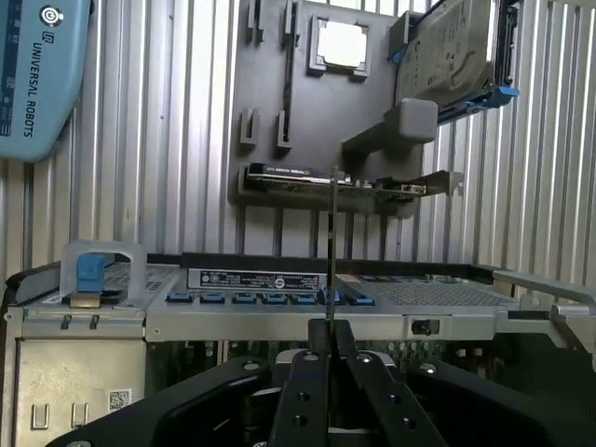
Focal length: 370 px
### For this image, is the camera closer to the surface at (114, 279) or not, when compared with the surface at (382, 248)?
yes

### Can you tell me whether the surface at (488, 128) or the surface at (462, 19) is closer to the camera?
surface at (462, 19)

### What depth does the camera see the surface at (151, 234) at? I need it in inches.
14.4

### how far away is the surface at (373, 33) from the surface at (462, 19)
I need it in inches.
4.8

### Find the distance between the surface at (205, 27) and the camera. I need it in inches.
14.6

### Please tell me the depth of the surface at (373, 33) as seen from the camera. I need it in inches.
15.4

